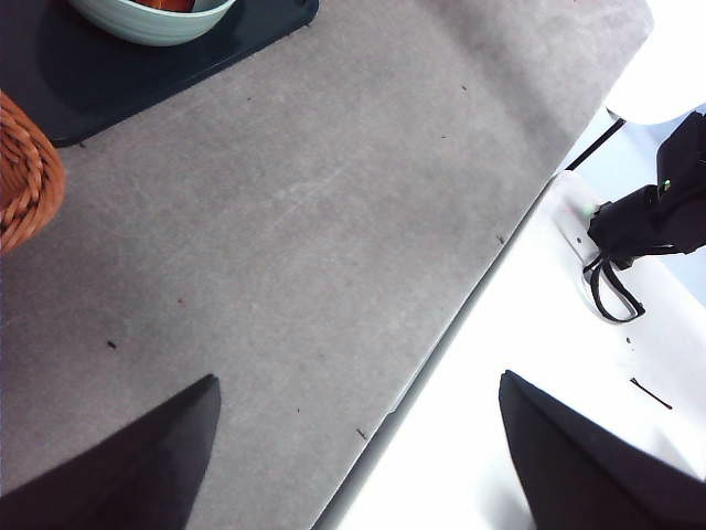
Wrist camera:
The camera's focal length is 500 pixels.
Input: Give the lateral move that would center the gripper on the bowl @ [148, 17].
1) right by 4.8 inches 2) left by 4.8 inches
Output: 2
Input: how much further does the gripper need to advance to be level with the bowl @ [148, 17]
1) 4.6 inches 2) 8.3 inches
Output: 2
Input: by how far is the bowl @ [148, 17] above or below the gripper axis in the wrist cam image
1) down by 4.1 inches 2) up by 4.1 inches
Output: 2
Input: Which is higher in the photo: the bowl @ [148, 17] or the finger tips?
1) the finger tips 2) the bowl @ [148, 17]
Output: 2
